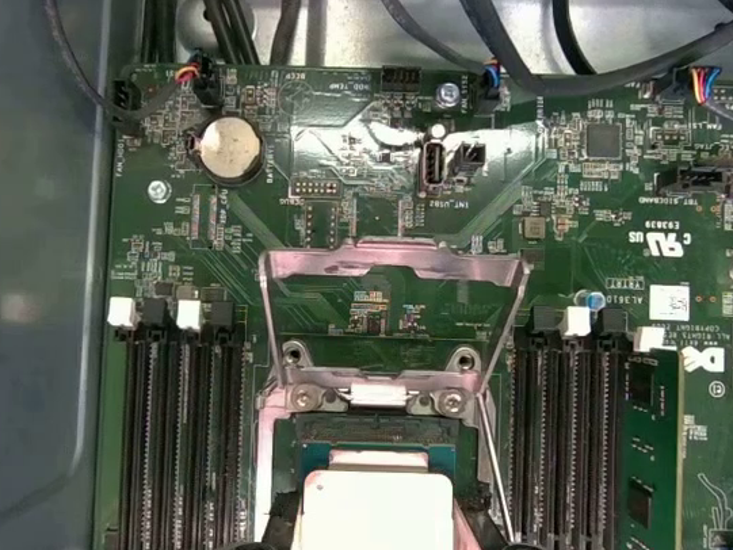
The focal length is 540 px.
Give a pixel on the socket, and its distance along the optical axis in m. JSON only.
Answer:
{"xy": [375, 430], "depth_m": 0.162}

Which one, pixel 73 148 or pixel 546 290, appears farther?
pixel 546 290

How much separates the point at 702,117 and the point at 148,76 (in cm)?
18.6

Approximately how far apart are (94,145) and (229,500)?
122 millimetres

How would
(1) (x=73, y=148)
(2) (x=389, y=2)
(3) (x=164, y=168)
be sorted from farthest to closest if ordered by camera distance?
(3) (x=164, y=168)
(1) (x=73, y=148)
(2) (x=389, y=2)

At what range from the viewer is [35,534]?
0.142 m

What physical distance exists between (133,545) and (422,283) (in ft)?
0.412

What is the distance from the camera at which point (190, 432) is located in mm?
168

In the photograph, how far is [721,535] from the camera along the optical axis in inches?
6.84

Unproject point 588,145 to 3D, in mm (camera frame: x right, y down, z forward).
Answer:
(74, -43, 181)

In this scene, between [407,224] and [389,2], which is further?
[407,224]

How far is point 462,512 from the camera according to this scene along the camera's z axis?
0.455ft

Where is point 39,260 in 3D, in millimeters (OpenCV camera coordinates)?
(-88, -4, 141)

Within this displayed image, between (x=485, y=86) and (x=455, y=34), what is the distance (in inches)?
1.70

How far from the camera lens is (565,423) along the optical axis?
0.171 metres

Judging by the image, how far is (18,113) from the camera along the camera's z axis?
0.129 meters

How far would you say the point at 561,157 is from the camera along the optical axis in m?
0.181

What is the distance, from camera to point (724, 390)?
0.581 feet
